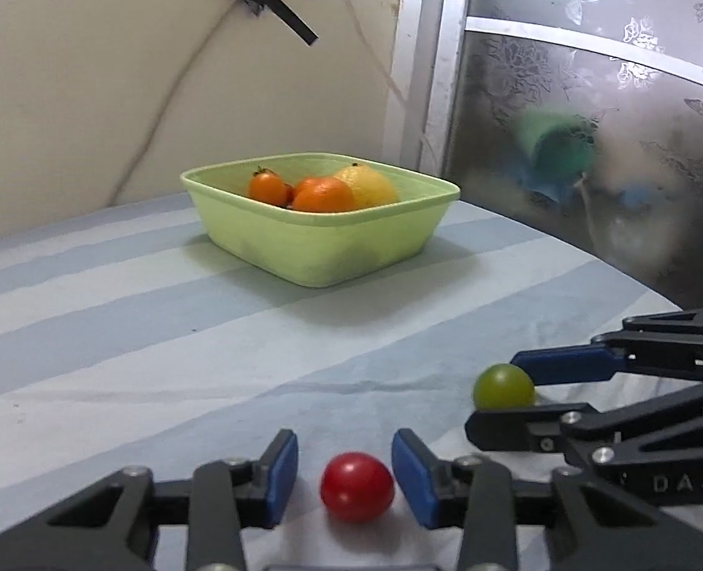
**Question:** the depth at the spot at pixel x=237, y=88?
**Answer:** about 51.3 cm

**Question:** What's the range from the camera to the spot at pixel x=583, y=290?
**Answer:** about 34.0 cm

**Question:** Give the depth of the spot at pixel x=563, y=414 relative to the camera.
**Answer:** about 13.1 cm

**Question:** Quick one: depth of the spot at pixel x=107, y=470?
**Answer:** about 14.4 cm

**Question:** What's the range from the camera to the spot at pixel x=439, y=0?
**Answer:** about 59.7 cm

